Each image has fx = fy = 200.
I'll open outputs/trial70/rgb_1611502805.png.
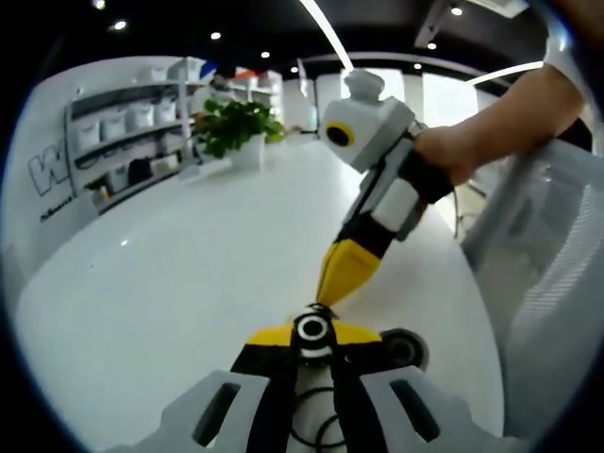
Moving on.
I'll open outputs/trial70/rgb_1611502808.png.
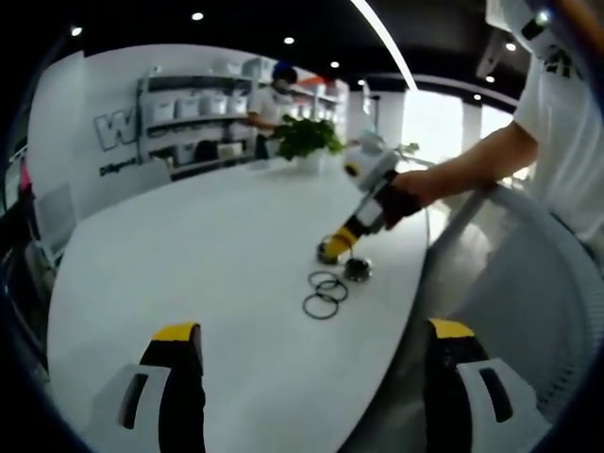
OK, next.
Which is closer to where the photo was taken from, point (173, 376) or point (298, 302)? point (173, 376)
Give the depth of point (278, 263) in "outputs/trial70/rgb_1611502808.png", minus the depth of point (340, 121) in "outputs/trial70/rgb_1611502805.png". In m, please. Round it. 0.18 metres
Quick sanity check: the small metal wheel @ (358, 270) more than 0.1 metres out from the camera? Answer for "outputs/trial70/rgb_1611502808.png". yes
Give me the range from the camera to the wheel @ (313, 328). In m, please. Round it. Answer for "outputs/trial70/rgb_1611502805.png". 0.11 metres
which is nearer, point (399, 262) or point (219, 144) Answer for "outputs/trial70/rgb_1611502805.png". point (399, 262)
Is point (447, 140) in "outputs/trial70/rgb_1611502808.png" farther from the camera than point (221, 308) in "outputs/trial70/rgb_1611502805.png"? yes
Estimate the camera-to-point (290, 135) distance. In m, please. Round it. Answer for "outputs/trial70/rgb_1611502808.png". 0.86 metres
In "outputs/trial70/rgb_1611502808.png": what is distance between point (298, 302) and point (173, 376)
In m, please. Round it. 0.21 metres
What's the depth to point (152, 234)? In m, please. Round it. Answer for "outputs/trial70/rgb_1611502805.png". 0.31 metres
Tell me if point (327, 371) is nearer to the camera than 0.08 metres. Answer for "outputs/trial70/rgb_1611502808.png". no
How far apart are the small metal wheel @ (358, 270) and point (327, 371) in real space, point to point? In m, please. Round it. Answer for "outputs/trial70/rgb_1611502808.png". 0.15 metres
